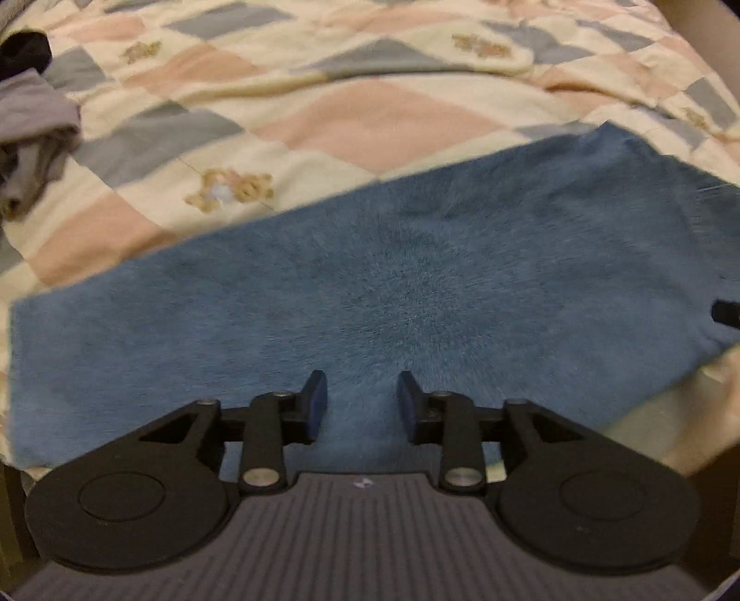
**What's the range from the camera to the blue jeans at (x=416, y=286)?**
8.5 inches.

**Estimate depth: the point at (x=305, y=461).**
6.7 inches.

**Please tell me the depth of the point at (x=82, y=243) as seen from the camera.**
8.8 inches.

**How far is the point at (x=427, y=242) located from the blue jeans at (x=416, y=286)?**
1.3 inches.

**Is the point at (x=538, y=340) more than 20 inches from where the picture was taken?**
No.

